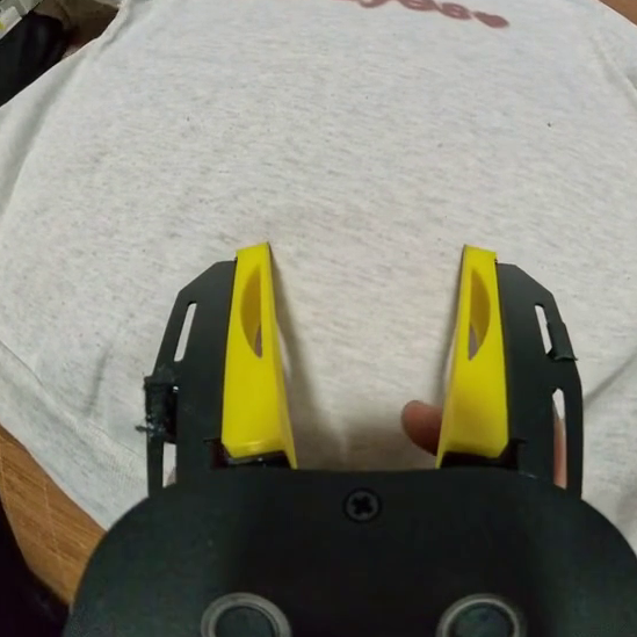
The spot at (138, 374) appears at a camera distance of 184mm.
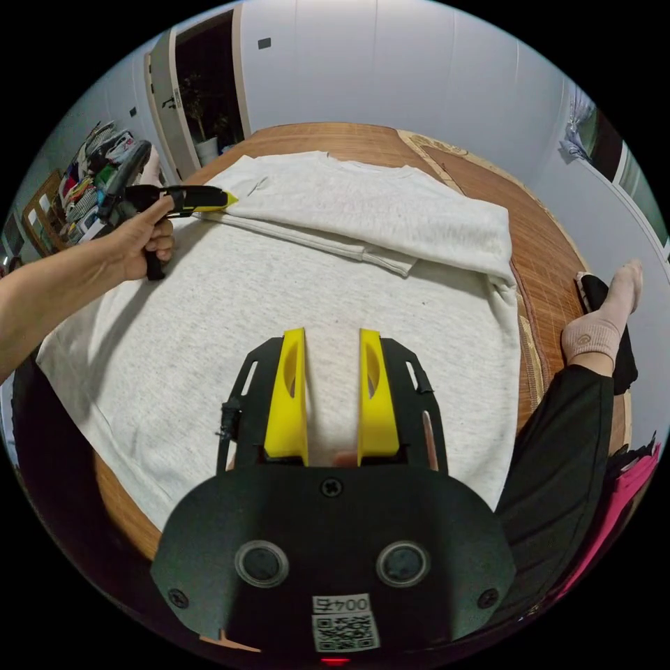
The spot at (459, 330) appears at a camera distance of 206mm.
